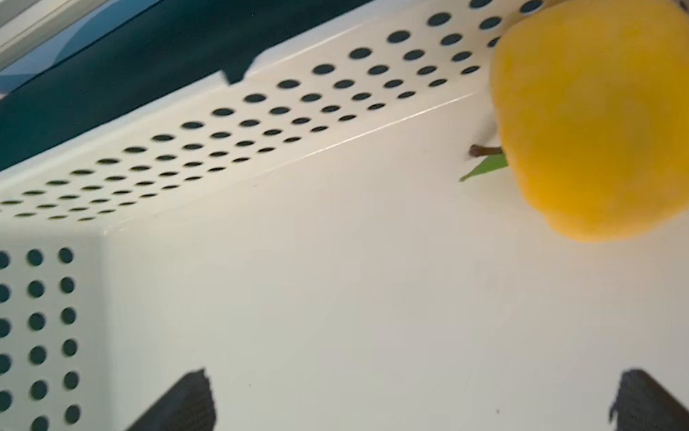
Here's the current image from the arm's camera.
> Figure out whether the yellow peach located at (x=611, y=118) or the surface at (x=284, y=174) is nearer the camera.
The yellow peach located at (x=611, y=118)
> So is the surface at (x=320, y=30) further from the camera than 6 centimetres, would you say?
Yes
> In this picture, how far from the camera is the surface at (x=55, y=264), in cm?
Approx. 27.3 centimetres
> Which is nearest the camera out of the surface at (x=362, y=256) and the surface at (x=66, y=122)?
The surface at (x=362, y=256)
